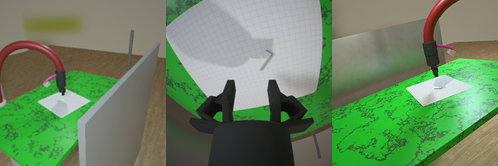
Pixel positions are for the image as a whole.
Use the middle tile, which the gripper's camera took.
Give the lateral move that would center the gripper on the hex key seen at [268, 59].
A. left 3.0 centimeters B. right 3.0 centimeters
B
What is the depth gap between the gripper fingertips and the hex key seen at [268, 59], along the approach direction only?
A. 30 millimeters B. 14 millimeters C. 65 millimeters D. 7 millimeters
C
